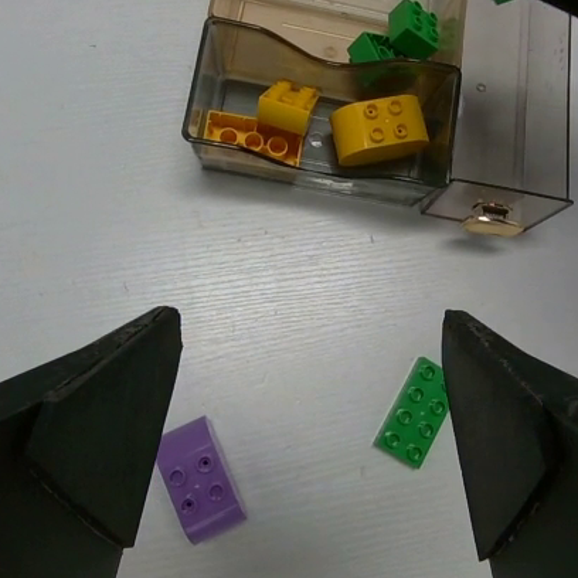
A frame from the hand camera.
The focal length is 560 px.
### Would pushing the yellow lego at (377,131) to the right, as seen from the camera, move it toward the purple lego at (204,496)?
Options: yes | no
no

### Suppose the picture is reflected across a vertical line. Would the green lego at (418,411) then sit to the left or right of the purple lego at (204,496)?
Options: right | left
left

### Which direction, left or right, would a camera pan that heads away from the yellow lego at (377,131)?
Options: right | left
left

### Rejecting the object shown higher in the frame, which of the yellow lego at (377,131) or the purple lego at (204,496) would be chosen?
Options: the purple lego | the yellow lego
the purple lego

